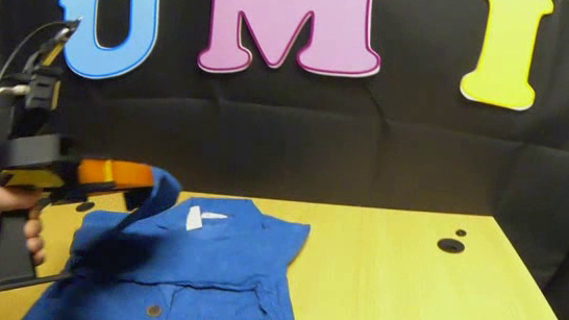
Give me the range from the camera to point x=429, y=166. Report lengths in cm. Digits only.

61

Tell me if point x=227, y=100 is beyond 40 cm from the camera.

yep

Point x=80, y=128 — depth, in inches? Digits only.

29

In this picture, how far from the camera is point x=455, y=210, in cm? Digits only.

64

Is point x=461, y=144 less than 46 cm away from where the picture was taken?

nope

